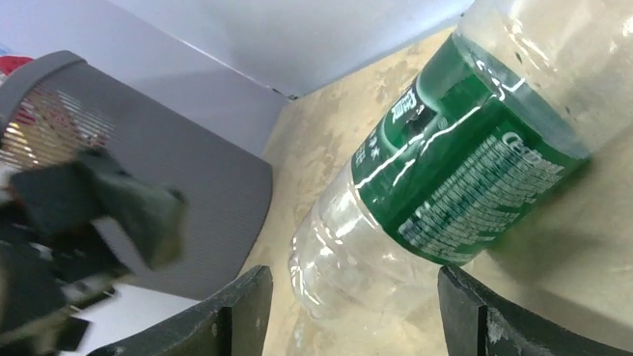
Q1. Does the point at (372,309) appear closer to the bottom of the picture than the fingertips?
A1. yes

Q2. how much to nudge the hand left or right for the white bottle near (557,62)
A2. right 2.1 inches

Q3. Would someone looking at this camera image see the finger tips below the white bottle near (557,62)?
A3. yes

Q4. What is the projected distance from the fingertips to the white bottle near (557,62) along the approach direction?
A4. 0.8 inches

